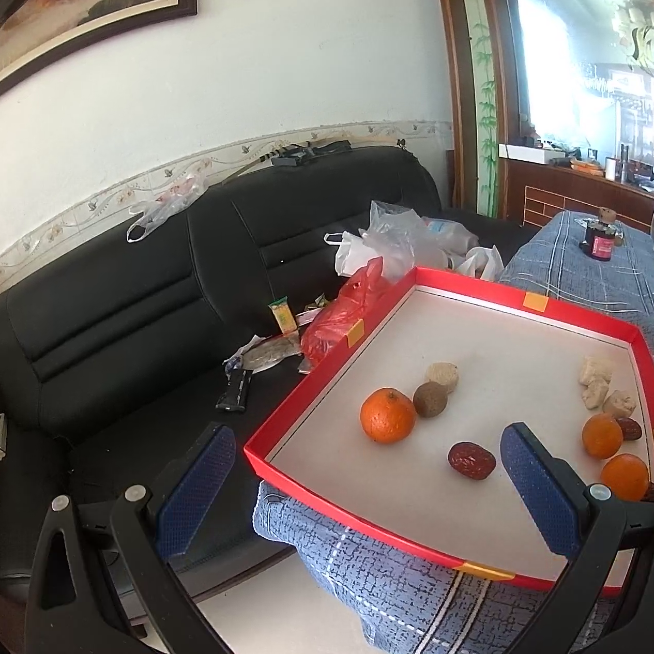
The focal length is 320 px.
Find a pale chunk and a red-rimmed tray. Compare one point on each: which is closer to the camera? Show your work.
Pale chunk: at (442, 376), depth ≈ 21.6 cm
Red-rimmed tray: at (475, 287), depth ≈ 32.1 cm
Compare the depths: 21.6 < 32.1
Closer to the camera: pale chunk
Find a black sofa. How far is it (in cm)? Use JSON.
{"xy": [113, 303], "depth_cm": 66.4}
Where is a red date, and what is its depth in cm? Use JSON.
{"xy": [471, 460], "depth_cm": 16.0}
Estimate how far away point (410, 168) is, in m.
1.216
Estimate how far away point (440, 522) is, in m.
0.145
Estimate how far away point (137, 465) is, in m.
0.569
